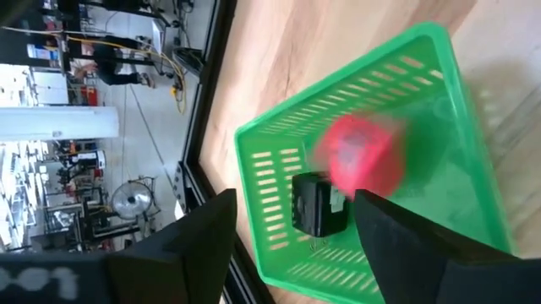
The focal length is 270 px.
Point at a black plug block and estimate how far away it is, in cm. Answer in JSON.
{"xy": [319, 203], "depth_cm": 19.0}
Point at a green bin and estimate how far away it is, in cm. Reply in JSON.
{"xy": [401, 83], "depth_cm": 14.0}
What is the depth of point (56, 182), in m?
4.160
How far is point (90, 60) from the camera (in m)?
3.078
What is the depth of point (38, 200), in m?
3.955
